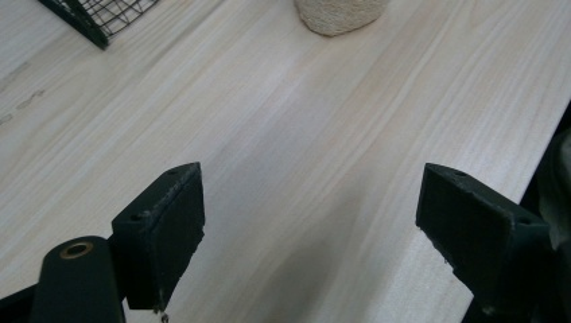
How far off is the point at (337,185) from whoever took this picture (inches)? Just the number.
6.2
How far off is the point at (450,211) from whoever took this picture (inches)? Just the number.
3.3
How far off is the point at (2,150) from whoever took this picture (inches)? Just the number.
6.7
How far off is the point at (467,46) from whoever took this picture (inches)? Just the number.
7.3
